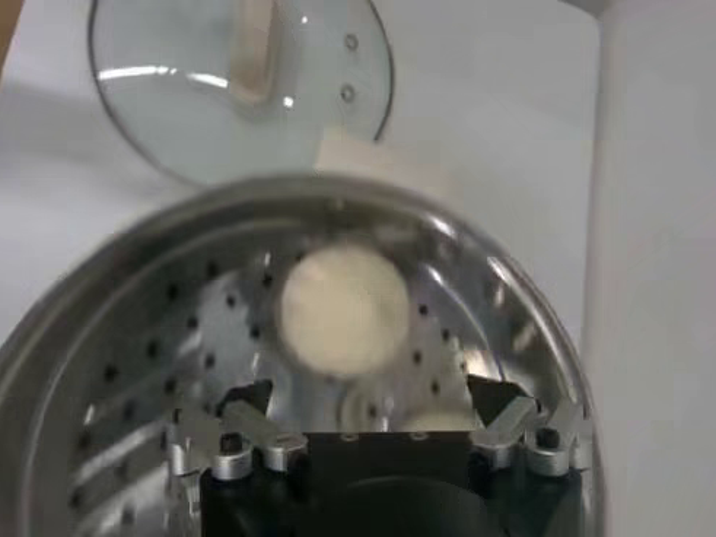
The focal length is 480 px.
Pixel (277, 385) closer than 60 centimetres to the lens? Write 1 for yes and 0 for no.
1
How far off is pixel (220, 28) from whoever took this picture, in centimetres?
47 centimetres or so.
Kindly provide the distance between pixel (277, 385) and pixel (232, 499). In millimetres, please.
151 millimetres or so.
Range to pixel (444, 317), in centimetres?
30 centimetres, roughly.
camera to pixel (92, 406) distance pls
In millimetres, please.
The camera is 251 millimetres from pixel (92, 406).
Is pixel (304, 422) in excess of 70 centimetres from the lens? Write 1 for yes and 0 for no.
0
